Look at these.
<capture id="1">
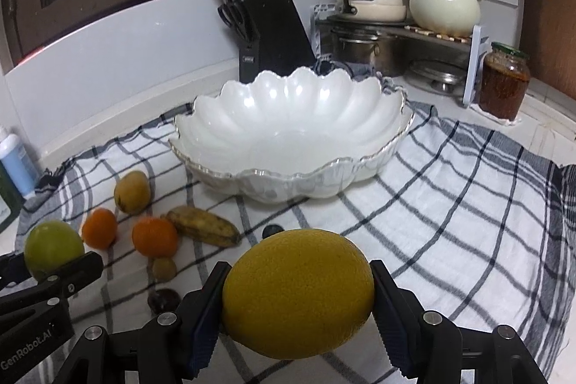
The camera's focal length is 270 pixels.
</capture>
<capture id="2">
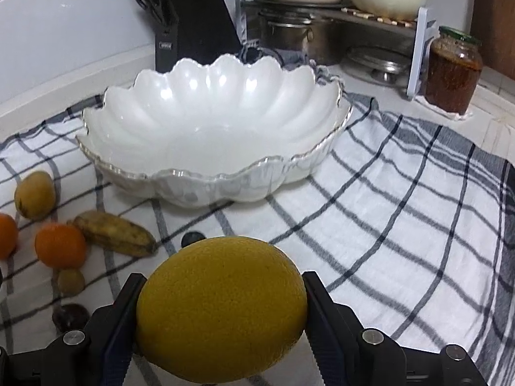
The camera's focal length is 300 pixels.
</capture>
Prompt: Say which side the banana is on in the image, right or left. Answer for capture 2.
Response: left

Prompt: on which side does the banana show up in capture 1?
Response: left

